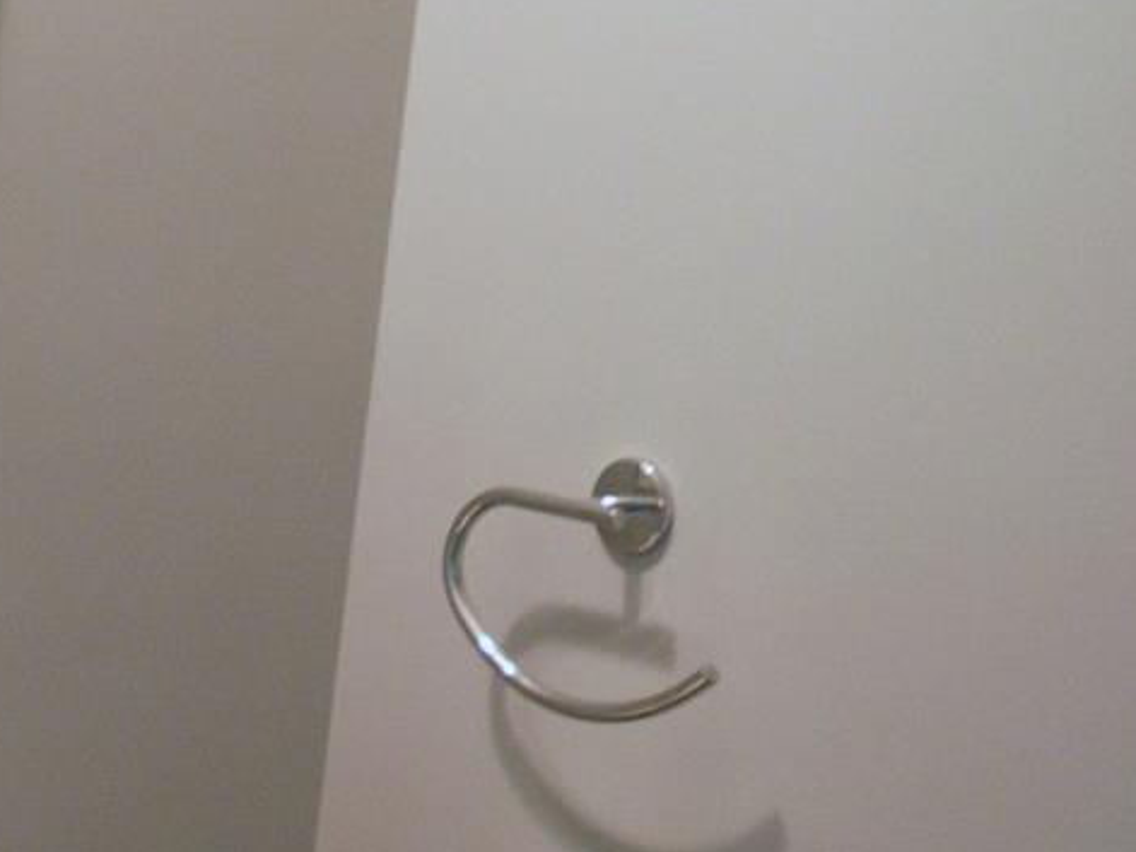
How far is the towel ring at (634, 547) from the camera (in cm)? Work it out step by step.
Endpoints: (546, 491), (603, 728)
Physical span ~ 15.0 cm
Apparent span = sqrt((603 - 546)**2 + (728 - 491)**2) = 244 px
Focal length ~ 2920 px
Depth = focal length * physical span / apparent span = 2920 * 15.0 / 244 = 179.5 cm
